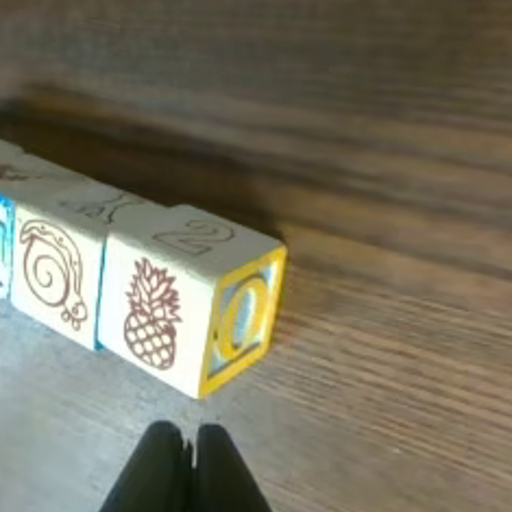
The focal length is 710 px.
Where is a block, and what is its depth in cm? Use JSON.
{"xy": [192, 266], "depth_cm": 14.8}
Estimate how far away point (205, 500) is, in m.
0.070
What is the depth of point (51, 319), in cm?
17.6
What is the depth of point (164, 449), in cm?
8.2
